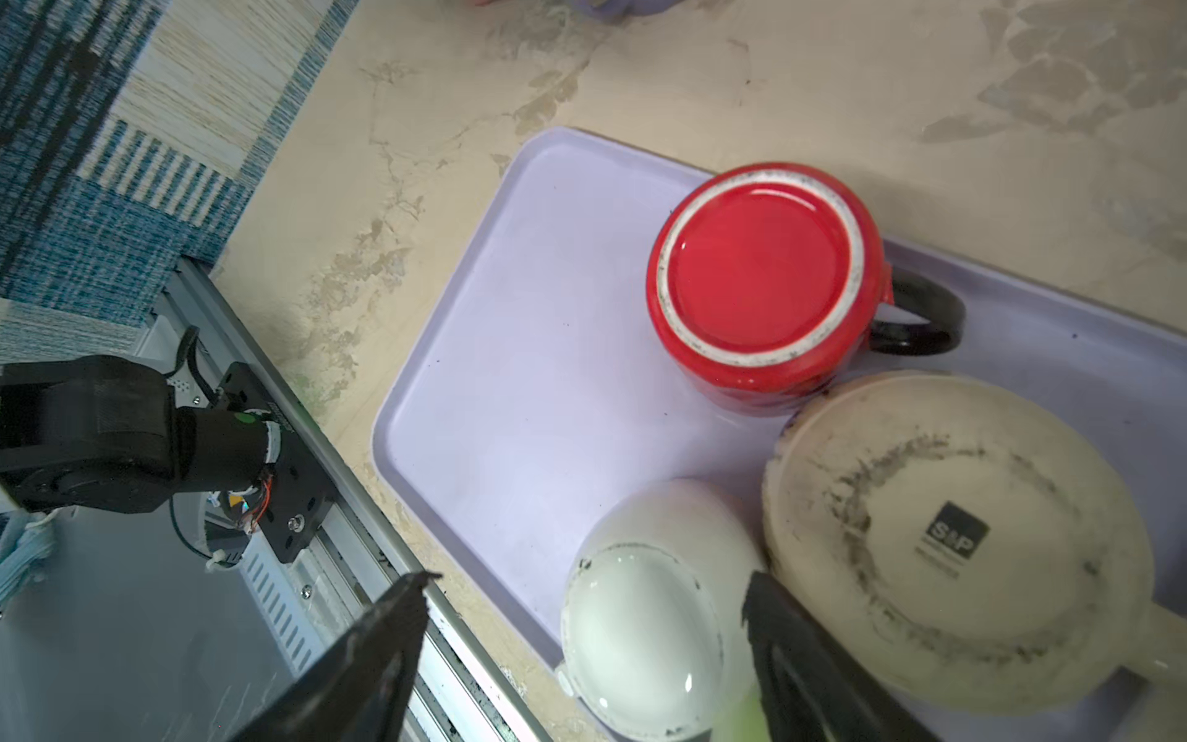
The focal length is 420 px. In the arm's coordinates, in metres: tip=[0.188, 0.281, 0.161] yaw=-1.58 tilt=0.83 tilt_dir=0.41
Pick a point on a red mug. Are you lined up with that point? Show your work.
Red mug: pixel (757, 276)
Going straight down, the gripper lands at: (634, 573)
Gap right in the image ≈ 0.044 m
Gap up in the image ≈ 0.092 m
Image right, in the arm's axes = (cos(yaw), sin(yaw)) = (cos(-1.58), sin(-1.58)) = (-0.009, -1.000)
Image up, in the arm's axes = (-sin(yaw), cos(yaw)) = (1.000, -0.009)
Move = gap right × image right + gap up × image up = 0.044 × (-0.009, -1.000) + 0.092 × (1.000, -0.009) = (0.092, -0.045) m
Target = tip + move = (0.188, 0.281) + (0.092, -0.045) = (0.280, 0.236) m
Length of the move = √(0.092² + (-0.045)²) = 0.102 m
Lined up (within 0.02 m)? 0.102 ≥ 0.02, so no
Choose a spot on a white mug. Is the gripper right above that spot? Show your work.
White mug: pixel (649, 635)
Going straight down, the gripper lands at: (634, 573)
Gap right in the image ≈ 0.003 m
Gap up in the image ≈ -0.016 m
Image right, in the arm's axes = (cos(yaw), sin(yaw)) = (cos(-1.58), sin(-1.58)) = (-0.009, -1.000)
Image up, in the arm's axes = (-sin(yaw), cos(yaw)) = (1.000, -0.009)
Move = gap right × image right + gap up × image up = 0.003 × (-0.009, -1.000) + (-0.016) × (1.000, -0.009) = (-0.016, -0.003) m
Target = tip + move = (0.188, 0.281) + (-0.016, -0.003) = (0.172, 0.278) m
Length of the move = √((-0.016)² + (-0.003)²) = 0.016 m
Lined up (within 0.02 m)? 0.016 < 0.02, so yes
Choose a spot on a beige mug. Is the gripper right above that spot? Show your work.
Beige mug: pixel (951, 552)
Going straight down, the gripper lands at: (634, 573)
Gap right in the image ≈ 0.084 m
Gap up in the image ≈ 0.008 m
Image right, in the arm's axes = (cos(yaw), sin(yaw)) = (cos(-1.58), sin(-1.58)) = (-0.009, -1.000)
Image up, in the arm's axes = (-sin(yaw), cos(yaw)) = (1.000, -0.009)
Move = gap right × image right + gap up × image up = 0.084 × (-0.009, -1.000) + 0.008 × (1.000, -0.009) = (0.007, -0.084) m
Target = tip + move = (0.188, 0.281) + (0.007, -0.084) = (0.195, 0.197) m
Length of the move = √(0.007² + (-0.084)²) = 0.084 m
Lined up (within 0.02 m)? 0.084 ≥ 0.02, so no
